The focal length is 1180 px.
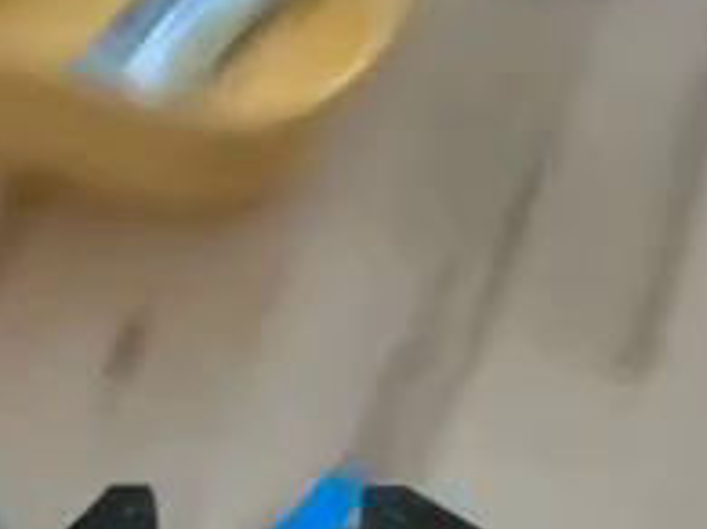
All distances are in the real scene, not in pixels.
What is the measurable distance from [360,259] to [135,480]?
0.273 feet

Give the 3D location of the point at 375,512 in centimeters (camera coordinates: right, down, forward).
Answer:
(0.2, 2.1, 10.2)

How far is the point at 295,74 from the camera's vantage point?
326 millimetres

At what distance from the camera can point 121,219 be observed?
30.4 centimetres

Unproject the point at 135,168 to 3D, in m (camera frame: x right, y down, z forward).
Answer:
(-0.053, -0.023, 0.279)

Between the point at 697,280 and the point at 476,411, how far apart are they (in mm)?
73

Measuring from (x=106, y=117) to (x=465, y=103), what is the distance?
12.0cm

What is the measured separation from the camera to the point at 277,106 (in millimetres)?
236

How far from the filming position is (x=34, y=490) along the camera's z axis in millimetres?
273

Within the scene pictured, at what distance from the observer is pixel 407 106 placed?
0.333 meters

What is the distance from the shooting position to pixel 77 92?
0.240m

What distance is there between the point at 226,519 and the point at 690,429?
0.398ft

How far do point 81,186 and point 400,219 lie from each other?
0.085 m

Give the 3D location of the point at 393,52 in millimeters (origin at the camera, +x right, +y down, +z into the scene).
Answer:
(9, -59, 339)

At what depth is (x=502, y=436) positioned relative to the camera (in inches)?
11.94

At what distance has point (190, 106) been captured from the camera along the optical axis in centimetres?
23.7

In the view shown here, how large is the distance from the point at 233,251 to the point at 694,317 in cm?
12.2

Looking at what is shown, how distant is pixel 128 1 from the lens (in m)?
0.322
